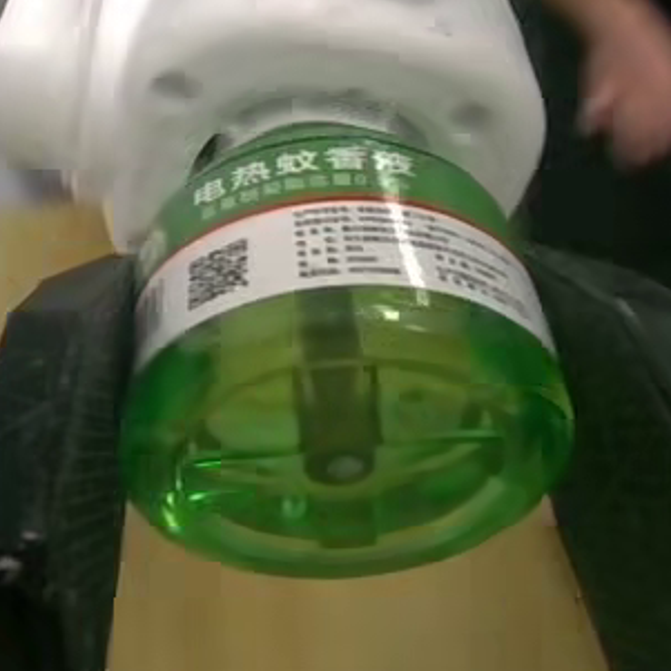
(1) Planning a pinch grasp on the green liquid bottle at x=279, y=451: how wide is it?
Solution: ~1.4 in
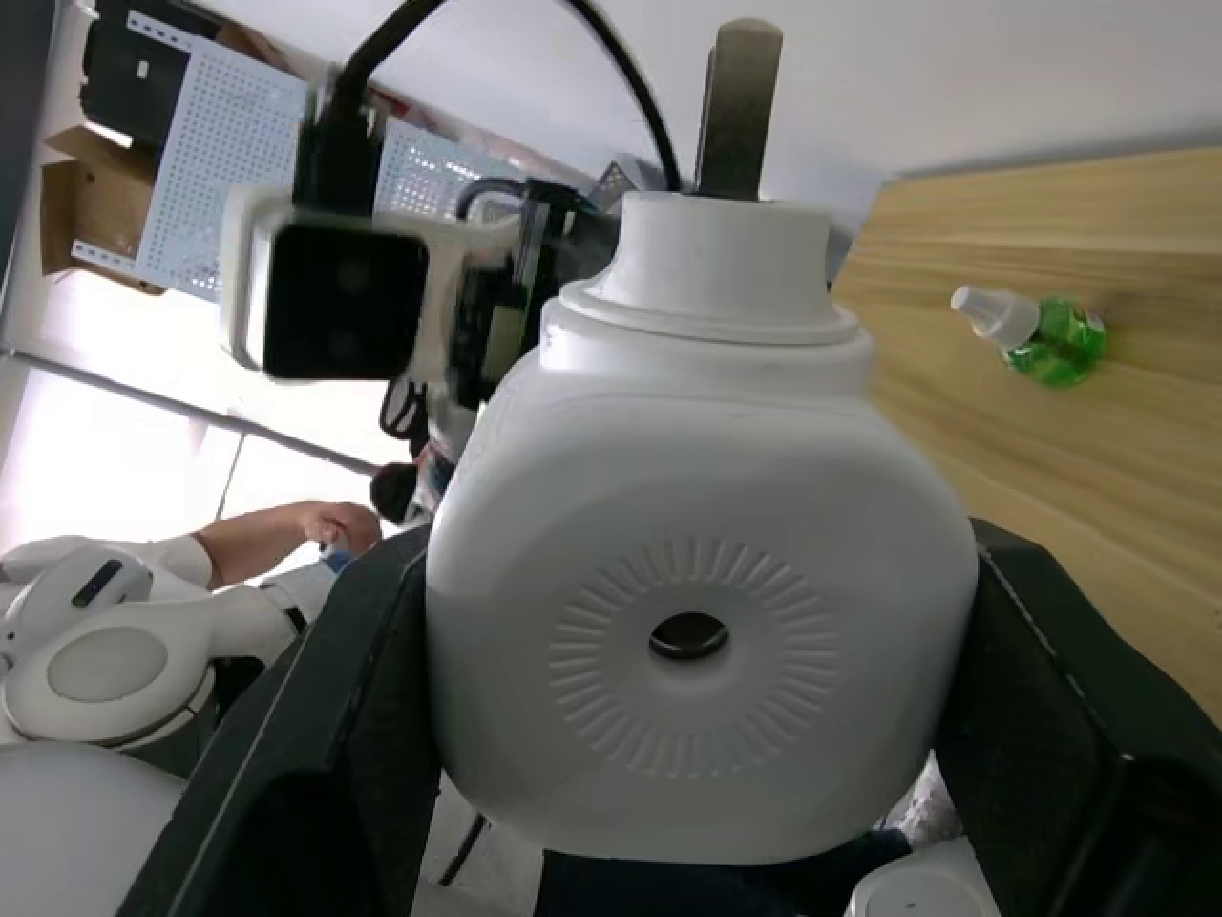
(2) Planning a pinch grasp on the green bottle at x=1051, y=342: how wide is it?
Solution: ~1.5 in
